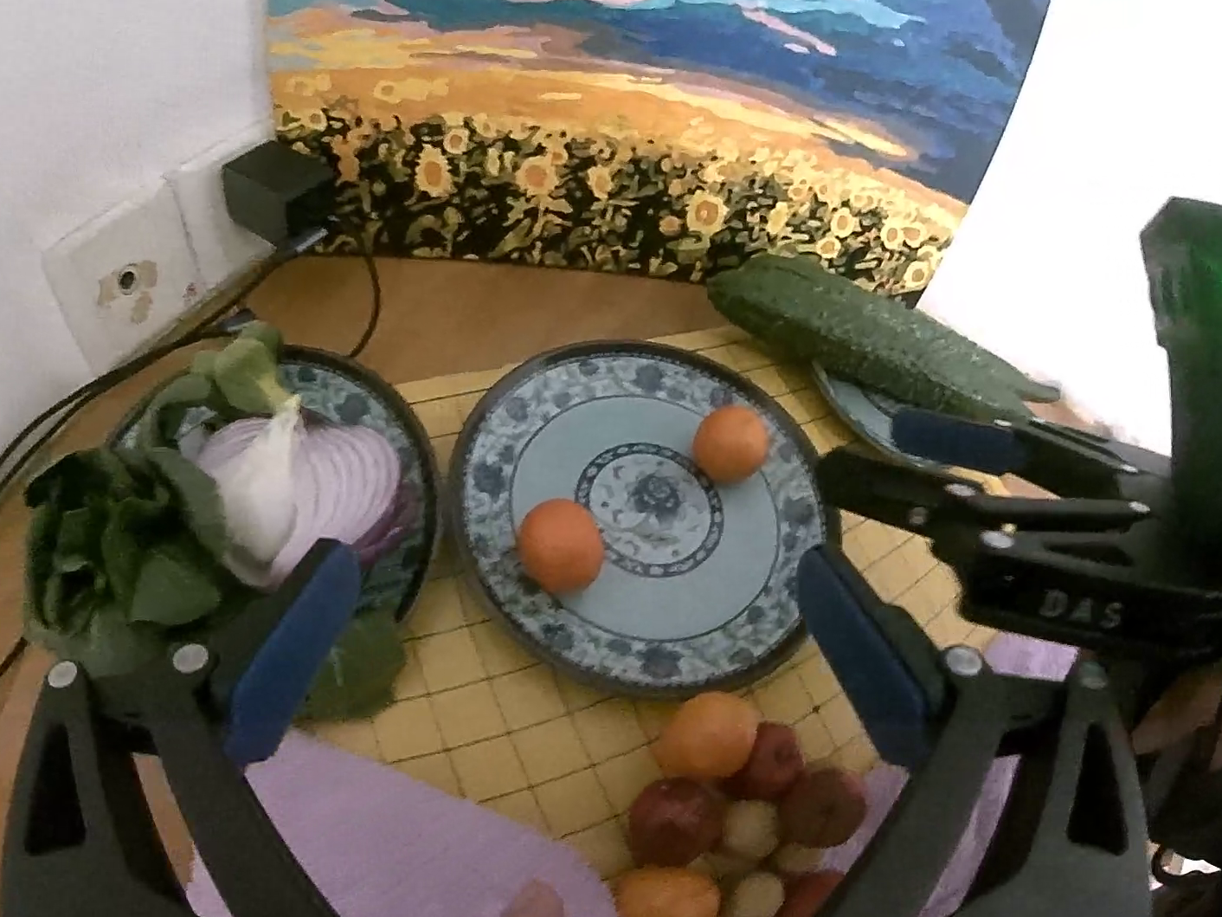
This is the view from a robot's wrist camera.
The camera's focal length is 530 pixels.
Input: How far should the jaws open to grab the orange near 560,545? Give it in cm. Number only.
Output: 3.0
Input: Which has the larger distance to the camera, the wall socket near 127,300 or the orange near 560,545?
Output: wall socket
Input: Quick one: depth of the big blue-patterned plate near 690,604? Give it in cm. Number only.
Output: 20.2
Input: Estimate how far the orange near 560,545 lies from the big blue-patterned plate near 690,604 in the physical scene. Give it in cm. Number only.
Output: 6.6
